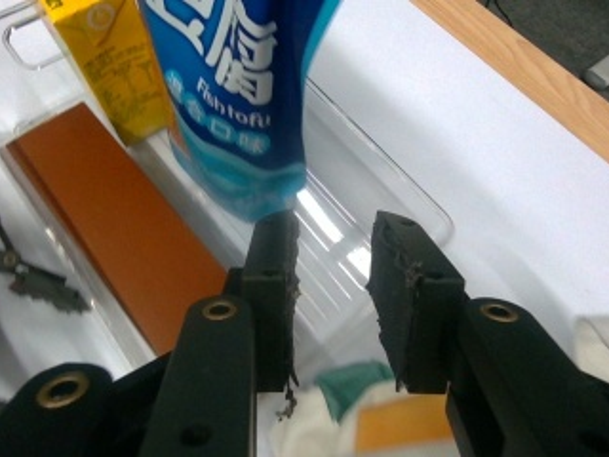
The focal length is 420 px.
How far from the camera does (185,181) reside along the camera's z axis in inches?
11.18

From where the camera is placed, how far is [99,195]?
0.210m

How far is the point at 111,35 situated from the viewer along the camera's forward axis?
0.209 meters

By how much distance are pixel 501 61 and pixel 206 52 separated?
0.322 m

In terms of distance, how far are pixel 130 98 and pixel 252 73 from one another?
0.138m

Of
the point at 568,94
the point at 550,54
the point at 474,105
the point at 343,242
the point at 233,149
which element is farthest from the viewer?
the point at 550,54

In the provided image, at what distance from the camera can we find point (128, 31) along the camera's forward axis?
8.43 inches

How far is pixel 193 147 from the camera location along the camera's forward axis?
21.8 centimetres

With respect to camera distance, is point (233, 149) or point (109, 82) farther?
point (109, 82)

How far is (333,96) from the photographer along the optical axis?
326 mm

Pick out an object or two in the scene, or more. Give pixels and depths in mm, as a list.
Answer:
- pouch (242,86): 154 mm
- carton (115,65): 225 mm
- Oreo box (118,219): 205 mm

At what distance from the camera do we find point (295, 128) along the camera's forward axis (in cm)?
17.6

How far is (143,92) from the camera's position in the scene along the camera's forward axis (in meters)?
0.253

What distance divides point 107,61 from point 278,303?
204 mm

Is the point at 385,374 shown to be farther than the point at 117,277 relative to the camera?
Yes

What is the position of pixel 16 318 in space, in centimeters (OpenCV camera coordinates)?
(-17.3, 5.4, 24.1)

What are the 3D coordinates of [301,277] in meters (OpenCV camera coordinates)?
(-0.002, 0.031, 0.267)

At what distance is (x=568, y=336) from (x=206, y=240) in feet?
0.786
